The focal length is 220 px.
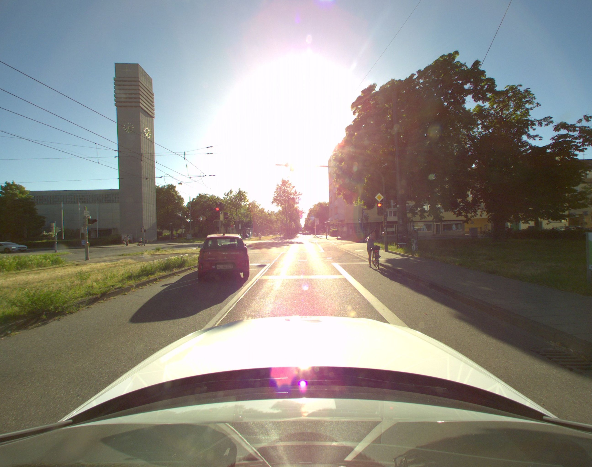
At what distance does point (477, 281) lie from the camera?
580 centimetres

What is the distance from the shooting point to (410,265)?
8.54 meters

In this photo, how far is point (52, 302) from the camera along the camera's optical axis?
4170mm

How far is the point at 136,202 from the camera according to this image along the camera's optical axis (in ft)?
162

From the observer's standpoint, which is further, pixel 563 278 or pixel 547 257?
pixel 547 257

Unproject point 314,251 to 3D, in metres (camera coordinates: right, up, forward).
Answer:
(1.05, -1.47, 16.64)

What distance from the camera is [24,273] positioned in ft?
29.9

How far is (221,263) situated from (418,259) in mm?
8373

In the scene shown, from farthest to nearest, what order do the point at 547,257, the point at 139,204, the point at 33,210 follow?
the point at 33,210 > the point at 139,204 > the point at 547,257

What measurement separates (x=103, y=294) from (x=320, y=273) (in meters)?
6.07

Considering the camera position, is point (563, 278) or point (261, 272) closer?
point (563, 278)

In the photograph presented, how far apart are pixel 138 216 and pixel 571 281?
61485mm

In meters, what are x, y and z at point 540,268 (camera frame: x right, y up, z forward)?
(7.42, -1.12, 6.84)

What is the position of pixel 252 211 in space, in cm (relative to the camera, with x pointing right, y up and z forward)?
(-1438, 622, 6678)

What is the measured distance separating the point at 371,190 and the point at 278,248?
9.93 m

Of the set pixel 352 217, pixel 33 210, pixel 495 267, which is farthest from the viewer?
pixel 33 210

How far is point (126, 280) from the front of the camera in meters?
6.31

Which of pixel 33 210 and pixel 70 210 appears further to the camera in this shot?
pixel 70 210

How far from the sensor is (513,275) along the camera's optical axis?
241 inches

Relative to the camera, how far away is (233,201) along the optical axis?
49777mm

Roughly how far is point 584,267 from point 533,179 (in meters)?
13.3

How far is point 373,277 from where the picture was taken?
7.29 m

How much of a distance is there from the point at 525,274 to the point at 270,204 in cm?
5002
